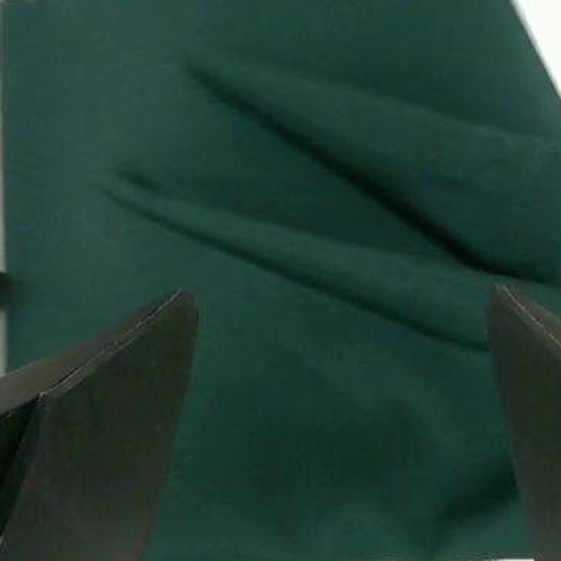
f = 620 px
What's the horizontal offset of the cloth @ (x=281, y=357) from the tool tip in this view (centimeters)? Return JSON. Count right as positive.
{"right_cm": -3.3}
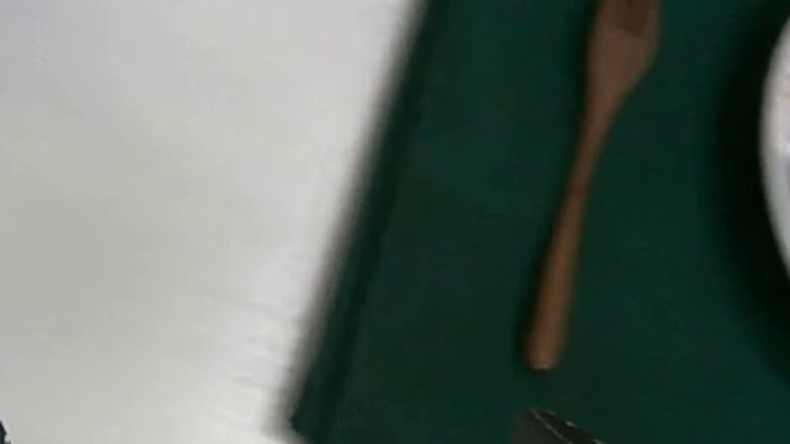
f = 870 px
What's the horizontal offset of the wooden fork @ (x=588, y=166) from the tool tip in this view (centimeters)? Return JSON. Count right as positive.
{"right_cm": 10.8}
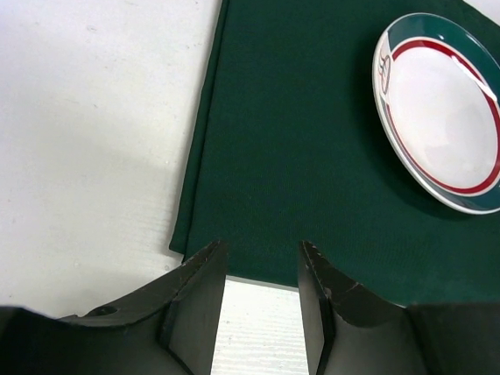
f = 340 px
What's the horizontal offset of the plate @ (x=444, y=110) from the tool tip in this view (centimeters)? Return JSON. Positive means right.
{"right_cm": 16.7}
